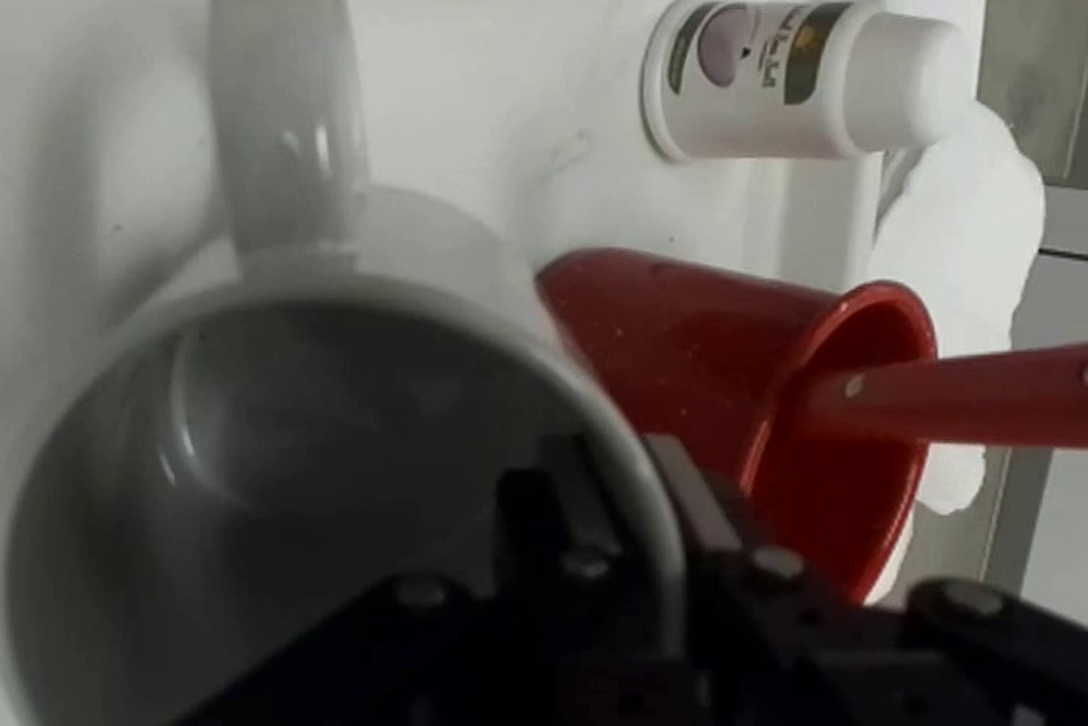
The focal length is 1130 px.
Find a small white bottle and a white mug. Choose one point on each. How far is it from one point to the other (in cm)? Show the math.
Small white bottle: at (777, 78), depth: about 27.1 cm
White mug: at (304, 410), depth: about 20.2 cm
Offset in the image plane: about 13.3 cm
Depth offset = 27.1 - 20.2 = 6.9 cm
Distance = sqrt(offset in the image plane^2 + depth offset^2) = sqrt(13.3^2 + 6.9^2) = 15.0 cm
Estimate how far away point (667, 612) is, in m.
0.13
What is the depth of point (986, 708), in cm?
9.8
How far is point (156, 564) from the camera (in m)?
0.18
